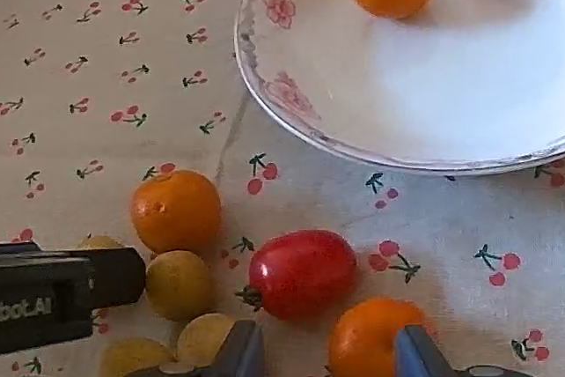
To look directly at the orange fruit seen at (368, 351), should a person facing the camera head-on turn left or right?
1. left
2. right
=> 1. left
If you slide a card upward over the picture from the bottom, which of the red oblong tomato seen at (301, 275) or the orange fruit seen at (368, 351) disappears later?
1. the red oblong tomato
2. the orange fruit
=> 1. the red oblong tomato
